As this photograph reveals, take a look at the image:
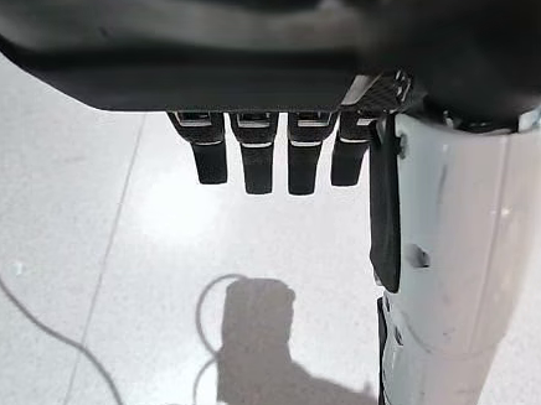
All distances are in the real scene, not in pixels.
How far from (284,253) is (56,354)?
1.063 feet

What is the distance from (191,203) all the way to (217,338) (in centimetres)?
20.8

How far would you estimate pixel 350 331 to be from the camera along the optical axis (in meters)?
0.545

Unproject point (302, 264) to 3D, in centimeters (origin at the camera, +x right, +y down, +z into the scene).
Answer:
(4.7, 9.2, 58.8)

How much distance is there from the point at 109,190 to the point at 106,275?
0.451 feet

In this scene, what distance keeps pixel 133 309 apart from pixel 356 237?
33.6 cm

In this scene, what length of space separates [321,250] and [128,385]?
314 mm

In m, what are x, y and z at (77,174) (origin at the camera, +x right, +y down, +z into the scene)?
(-0.298, -0.043, 0.638)

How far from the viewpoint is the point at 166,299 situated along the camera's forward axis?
55.2 centimetres

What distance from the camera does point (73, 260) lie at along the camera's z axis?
1.872 feet

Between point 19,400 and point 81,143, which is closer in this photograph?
point 19,400

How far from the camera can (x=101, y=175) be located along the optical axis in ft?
2.095

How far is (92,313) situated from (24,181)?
243 mm

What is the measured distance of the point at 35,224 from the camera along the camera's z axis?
23.35 inches

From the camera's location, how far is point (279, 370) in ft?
1.691

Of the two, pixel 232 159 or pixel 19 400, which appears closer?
pixel 19 400

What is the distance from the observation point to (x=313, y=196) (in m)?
0.644

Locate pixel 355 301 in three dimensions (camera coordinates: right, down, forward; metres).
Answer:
(0.121, 0.142, 0.565)

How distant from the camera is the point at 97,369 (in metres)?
0.505

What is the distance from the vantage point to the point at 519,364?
20.72 inches
